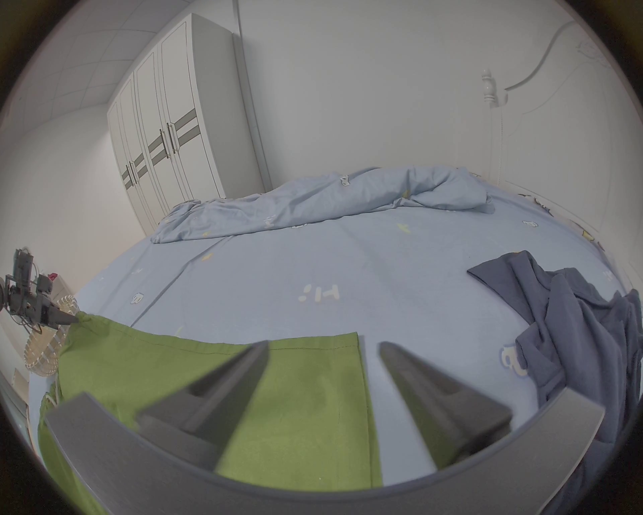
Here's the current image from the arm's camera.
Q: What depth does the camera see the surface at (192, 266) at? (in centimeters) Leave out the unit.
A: 33.2
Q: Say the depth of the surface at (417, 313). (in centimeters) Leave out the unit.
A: 16.1
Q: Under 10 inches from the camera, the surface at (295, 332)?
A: yes
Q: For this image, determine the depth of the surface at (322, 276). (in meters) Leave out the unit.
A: 0.240
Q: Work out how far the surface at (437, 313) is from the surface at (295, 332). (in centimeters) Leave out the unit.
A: 14.8
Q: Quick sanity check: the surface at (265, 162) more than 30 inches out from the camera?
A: yes
